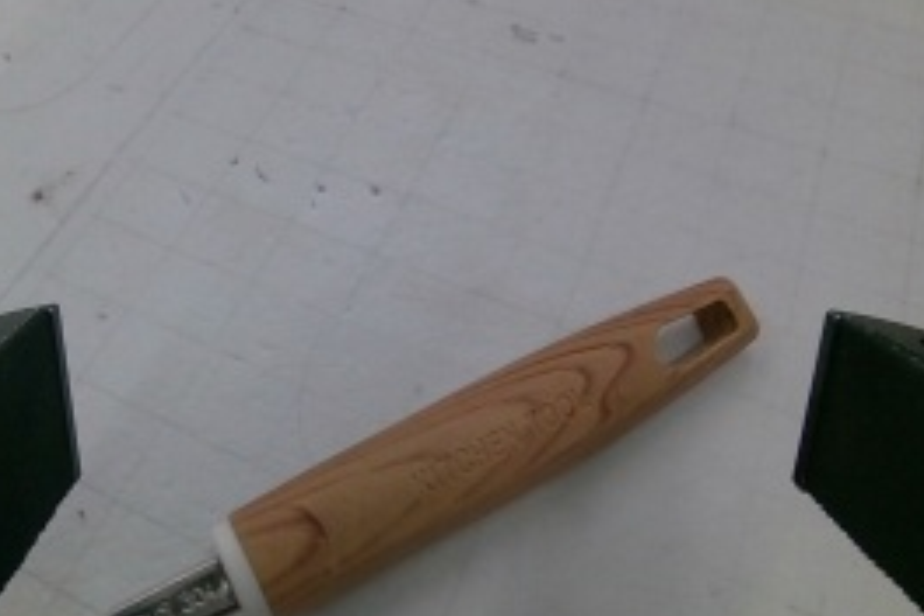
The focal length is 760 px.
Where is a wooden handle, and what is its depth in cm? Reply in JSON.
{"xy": [418, 481], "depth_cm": 13.4}
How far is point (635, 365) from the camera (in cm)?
15.1
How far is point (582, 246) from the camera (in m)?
0.19
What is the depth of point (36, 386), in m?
0.09
